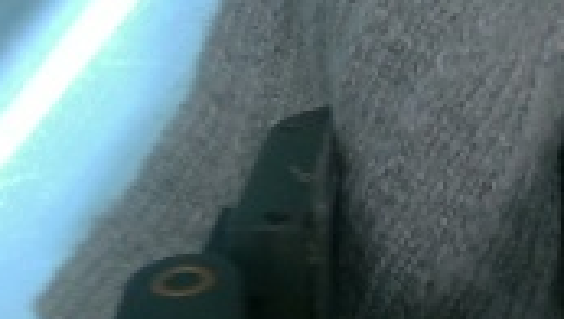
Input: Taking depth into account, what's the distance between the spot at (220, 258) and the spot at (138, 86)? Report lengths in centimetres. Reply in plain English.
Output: The spot at (220, 258) and the spot at (138, 86) sit about 6.7 cm from each other.
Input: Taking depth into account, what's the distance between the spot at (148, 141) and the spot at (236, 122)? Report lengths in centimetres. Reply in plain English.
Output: The spot at (148, 141) and the spot at (236, 122) sit about 2.6 cm from each other.
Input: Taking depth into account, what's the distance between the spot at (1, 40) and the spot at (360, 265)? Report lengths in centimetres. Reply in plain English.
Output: The spot at (1, 40) and the spot at (360, 265) sit about 8.3 cm from each other.
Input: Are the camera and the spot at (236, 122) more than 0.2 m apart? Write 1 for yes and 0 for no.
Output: 0
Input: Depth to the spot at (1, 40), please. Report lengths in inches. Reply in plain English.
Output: From the viewpoint of this photo, the spot at (1, 40) is 5.5 in away.
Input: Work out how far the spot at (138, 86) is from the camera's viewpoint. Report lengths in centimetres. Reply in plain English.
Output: In this image, the depth of the spot at (138, 86) is roughly 13.7 cm.
